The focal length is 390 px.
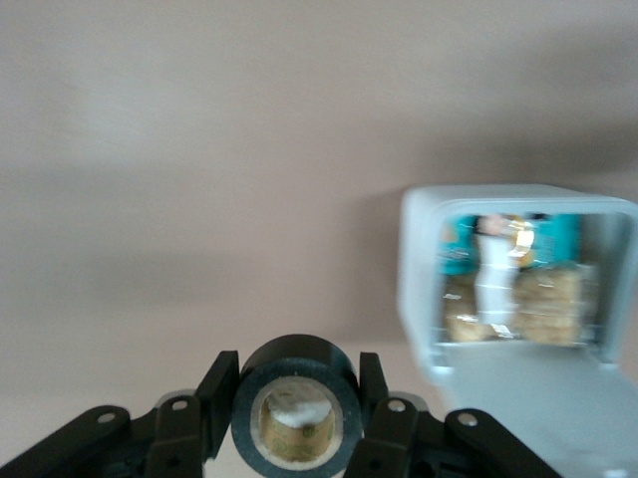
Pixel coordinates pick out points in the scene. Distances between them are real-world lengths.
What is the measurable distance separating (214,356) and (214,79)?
287 mm

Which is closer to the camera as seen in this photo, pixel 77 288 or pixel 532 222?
pixel 532 222

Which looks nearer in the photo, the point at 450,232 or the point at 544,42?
the point at 450,232

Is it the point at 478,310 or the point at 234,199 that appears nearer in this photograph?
the point at 478,310

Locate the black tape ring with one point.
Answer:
(295, 423)

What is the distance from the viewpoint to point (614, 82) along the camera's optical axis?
1.128 feet

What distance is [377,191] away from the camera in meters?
0.375

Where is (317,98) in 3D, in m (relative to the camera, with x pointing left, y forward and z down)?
(0.004, 0.350, -0.132)

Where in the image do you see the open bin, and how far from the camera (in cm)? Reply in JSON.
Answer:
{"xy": [419, 289], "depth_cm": 28.3}

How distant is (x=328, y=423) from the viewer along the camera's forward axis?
151 mm

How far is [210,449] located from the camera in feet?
0.406

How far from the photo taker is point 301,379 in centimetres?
13.9

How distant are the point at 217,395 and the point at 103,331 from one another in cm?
35.9

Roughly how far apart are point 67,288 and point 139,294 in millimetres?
76

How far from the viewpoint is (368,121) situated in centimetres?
35.6

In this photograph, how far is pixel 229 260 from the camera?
1.300 feet

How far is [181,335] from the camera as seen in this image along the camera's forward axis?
0.421 meters

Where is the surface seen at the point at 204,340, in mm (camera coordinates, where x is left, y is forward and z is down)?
(129, 423, 106)

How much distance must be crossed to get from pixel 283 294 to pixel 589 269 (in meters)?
0.270
